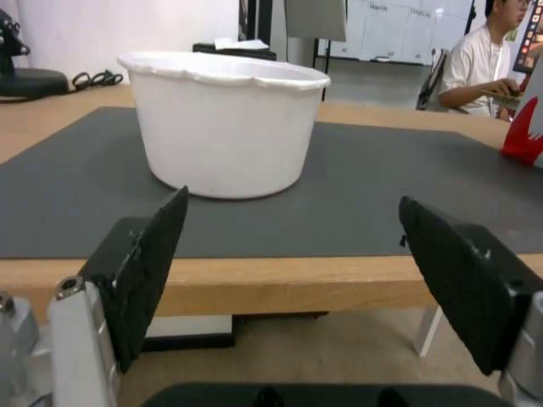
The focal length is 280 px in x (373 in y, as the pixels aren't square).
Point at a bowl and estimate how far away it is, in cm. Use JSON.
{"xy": [223, 121], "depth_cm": 24.6}
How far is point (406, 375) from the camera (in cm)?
110.3
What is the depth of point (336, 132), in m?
0.55
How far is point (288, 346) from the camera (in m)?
1.15
